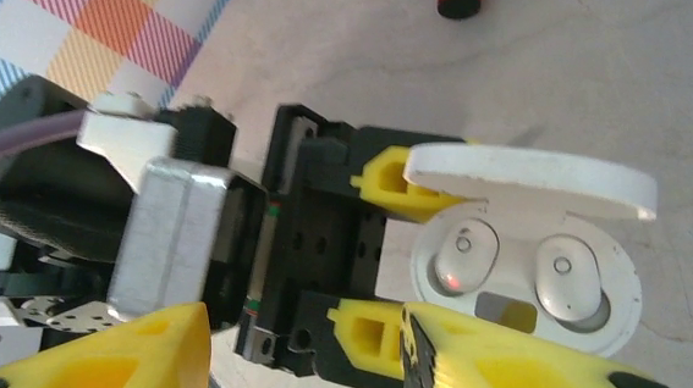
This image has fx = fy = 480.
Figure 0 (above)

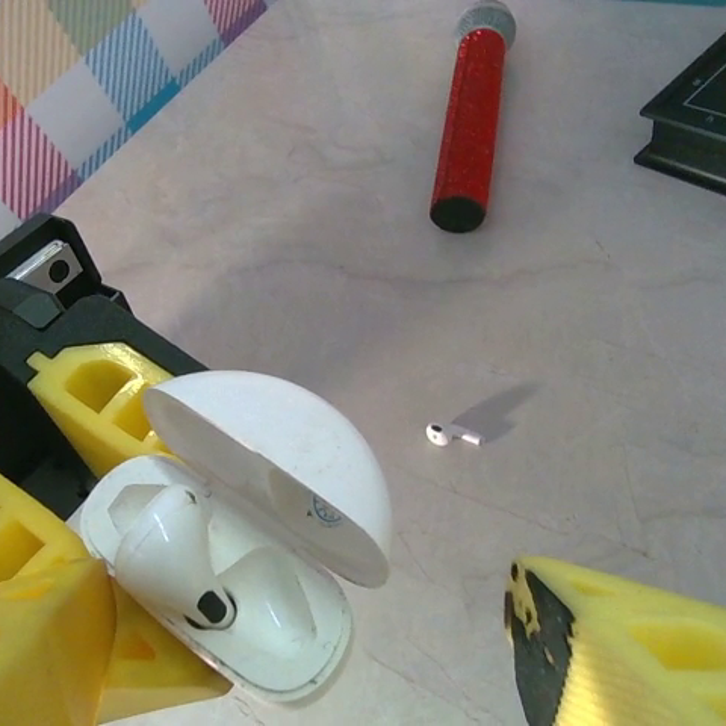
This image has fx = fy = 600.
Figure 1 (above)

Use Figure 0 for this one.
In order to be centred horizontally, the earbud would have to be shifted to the left.
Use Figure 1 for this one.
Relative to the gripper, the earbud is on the left.
